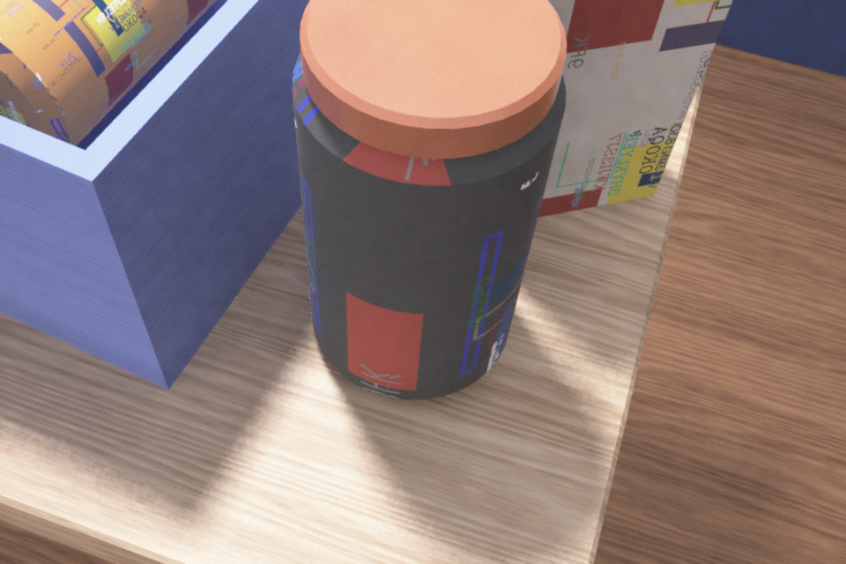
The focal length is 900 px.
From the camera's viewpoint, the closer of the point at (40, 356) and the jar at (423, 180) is the jar at (423, 180).
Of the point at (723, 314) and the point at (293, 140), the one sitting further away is the point at (723, 314).
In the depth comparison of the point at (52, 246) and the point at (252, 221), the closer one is the point at (52, 246).
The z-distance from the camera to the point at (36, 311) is 0.34 meters.
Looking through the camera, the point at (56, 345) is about 0.35 meters away.
